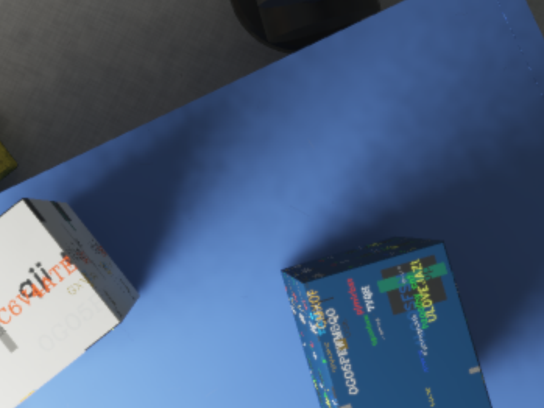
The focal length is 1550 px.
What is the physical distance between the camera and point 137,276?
0.847m

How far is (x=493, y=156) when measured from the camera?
33.77 inches

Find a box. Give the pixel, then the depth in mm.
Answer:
[8,310], 628 mm

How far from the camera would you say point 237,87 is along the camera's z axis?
2.792ft

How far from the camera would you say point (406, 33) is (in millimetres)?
856

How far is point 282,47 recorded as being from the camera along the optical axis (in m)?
1.297

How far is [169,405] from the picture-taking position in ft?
2.781
